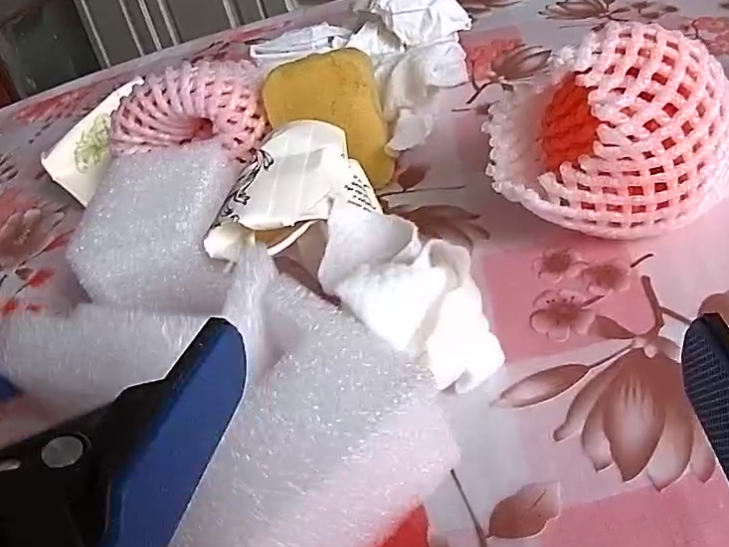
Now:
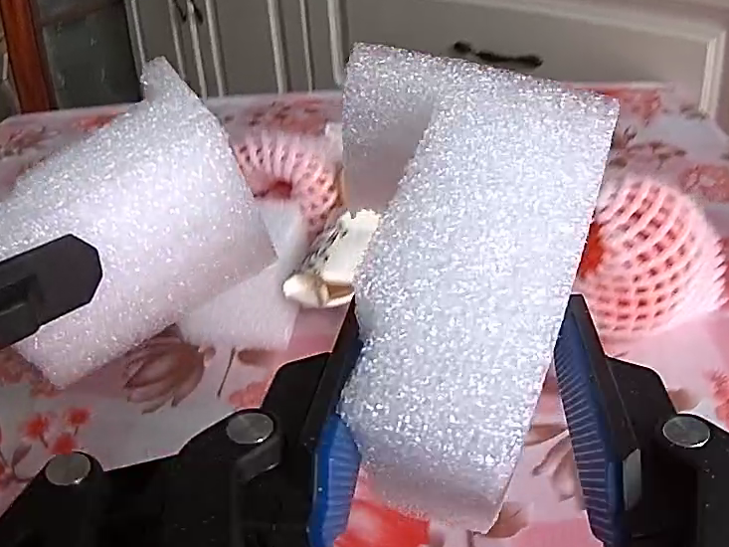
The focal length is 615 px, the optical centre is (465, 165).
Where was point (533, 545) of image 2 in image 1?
[568, 541]
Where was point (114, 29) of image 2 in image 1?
[68, 16]
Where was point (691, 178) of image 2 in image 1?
[689, 33]
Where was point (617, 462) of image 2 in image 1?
on the gripper
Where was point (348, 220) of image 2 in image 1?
[273, 147]
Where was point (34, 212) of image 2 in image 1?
moved
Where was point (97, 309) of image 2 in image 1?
moved
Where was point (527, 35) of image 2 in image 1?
out of view
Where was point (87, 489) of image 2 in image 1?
on the gripper
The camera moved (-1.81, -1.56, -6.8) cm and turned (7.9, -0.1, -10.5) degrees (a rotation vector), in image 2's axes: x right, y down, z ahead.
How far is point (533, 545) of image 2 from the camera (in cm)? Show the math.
Match in image 1: (568, 541)
Lens distortion: too large to triangulate
Depth by eye ≈ 20.0 cm
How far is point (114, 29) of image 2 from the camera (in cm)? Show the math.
Match in image 1: (68, 16)
Lens distortion: too large to triangulate
Depth by eye ≈ 159.4 cm
